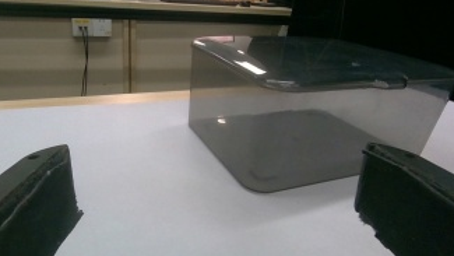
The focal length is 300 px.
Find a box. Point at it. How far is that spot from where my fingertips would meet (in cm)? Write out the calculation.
Where the fingertips would meet: pixel (210, 157), depth ≈ 11.4 cm
Box: pixel (298, 98), depth ≈ 22.6 cm
Forward = object depth − fingertip depth = 22.6 − 11.4 = 11.2 cm
Right of the fingertips ≈ 7.5 cm
Down from the fingertips ≈ -3.6 cm
Total distance = √(forward² + right² + down²) = √(11.2² + 7.5² + (-3.6)²) = 14.0 cm
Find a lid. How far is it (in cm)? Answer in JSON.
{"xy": [292, 63], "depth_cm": 26.0}
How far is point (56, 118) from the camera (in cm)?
37.1
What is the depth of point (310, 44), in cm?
35.7
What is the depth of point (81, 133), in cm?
34.0
